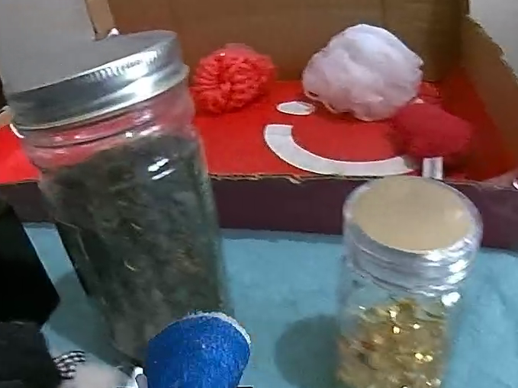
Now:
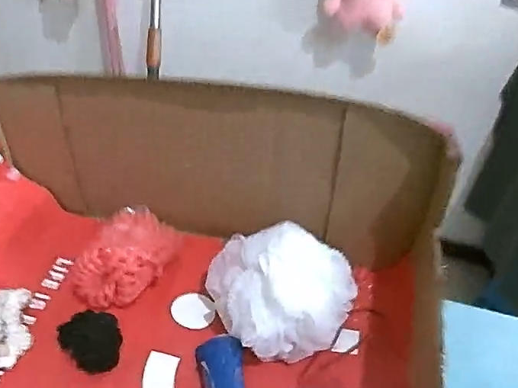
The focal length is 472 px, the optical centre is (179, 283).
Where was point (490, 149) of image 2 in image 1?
out of view
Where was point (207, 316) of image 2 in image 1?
[310, 109]
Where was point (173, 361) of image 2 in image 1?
[288, 127]
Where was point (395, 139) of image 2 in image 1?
out of view
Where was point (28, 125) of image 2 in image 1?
[139, 10]
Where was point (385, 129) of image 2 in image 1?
out of view
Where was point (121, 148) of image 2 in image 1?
[218, 12]
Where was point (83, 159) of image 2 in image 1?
[186, 30]
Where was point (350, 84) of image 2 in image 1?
hidden
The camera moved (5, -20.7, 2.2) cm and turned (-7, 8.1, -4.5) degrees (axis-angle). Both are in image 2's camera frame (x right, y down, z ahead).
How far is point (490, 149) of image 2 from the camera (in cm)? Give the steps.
Same point in image 1: out of view, so can't triangulate
Depth ≈ 101.5 cm
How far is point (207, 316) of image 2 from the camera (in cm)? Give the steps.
Same point in image 1: (310, 109)
Lens distortion: too large to triangulate
Depth ≈ 33.8 cm
